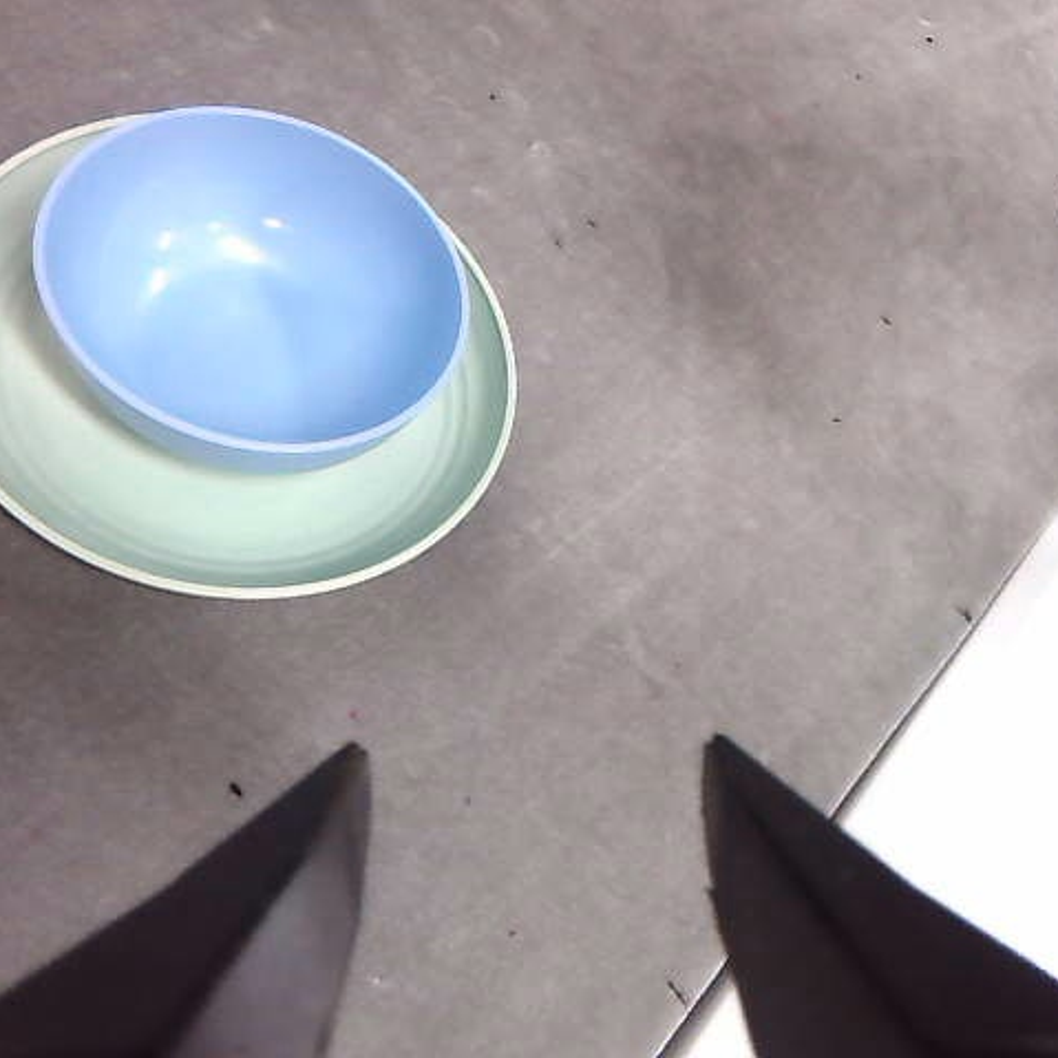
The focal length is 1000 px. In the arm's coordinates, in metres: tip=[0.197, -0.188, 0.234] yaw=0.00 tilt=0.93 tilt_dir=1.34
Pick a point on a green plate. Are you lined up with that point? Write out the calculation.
Green plate: at (166, 522)
Going straight down, the gripper lands at: (330, 984)
Gap right in the picture ≈ -0.070 m
Gap up in the picture ≈ 0.135 m
Picture right, in the arm's axes = (cos(yaw), sin(yaw)) = (cos(0.00), sin(0.00)) = (1.000, 0.000)
Picture up, in the arm's axes = (-sin(yaw), cos(yaw)) = (0.000, 1.000)
Move = gap right × picture right + gap up × picture up = -0.070 × (1.000, 0.000) + 0.135 × (0.000, 1.000) = (-0.070, 0.135) m
New position = tip + move = (0.197, -0.188) + (-0.070, 0.135) = (0.127, -0.053) m
Length of the move = √((-0.070)² + 0.135²) = 0.152 m
Lined up (within 0.02 m)? 0.152 ≥ 0.02, so no
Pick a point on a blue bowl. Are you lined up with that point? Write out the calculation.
Blue bowl: at (250, 286)
Going straight down, the gripper lands at: (330, 984)
Gap right in the picture ≈ -0.059 m
Gap up in the picture ≈ 0.241 m
Picture right, in the arm's axes = (cos(yaw), sin(yaw)) = (cos(0.00), sin(0.00)) = (1.000, 0.000)
Picture up, in the arm's axes = (-sin(yaw), cos(yaw)) = (0.000, 1.000)
Move = gap right × picture right + gap up × picture up = -0.059 × (1.000, 0.000) + 0.241 × (0.000, 1.000) = (-0.059, 0.241) m
New position = tip + move = (0.197, -0.188) + (-0.059, 0.241) = (0.138, 0.053) m
Length of the move = √((-0.059)² + 0.241²) = 0.248 m
Lined up (within 0.02 m)? 0.248 ≥ 0.02, so no
